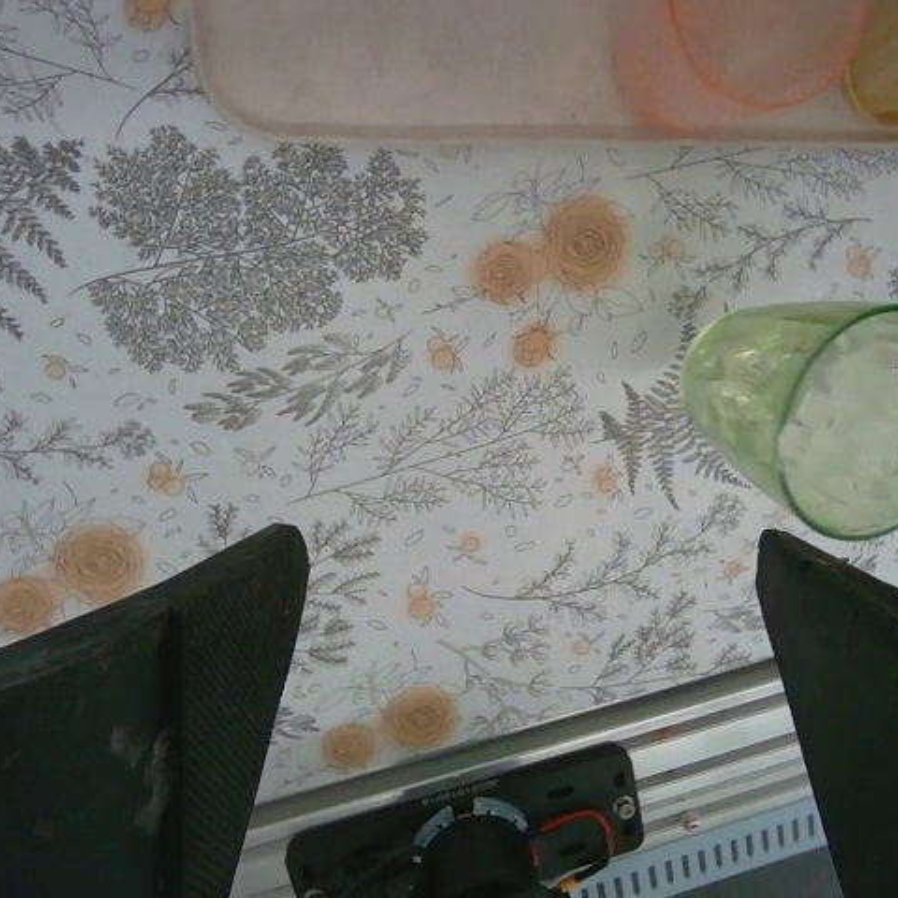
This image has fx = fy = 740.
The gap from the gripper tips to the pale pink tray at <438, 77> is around 26.5 cm.
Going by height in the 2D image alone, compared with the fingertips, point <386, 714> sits lower.
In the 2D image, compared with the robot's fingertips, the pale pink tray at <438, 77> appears higher.
